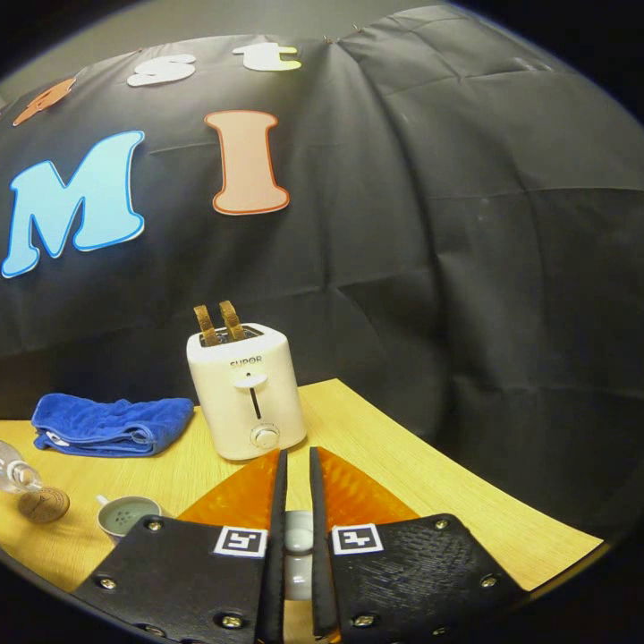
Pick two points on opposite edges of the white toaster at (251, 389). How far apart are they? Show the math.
Physical span ≈ 12.1 cm
Endpoints: (199, 401), (296, 379)
Span in the image = √((296 − 199)² + (401 − 379)²) = 99 px
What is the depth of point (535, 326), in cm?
34.0
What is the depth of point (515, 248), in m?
0.346
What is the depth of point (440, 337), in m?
0.499
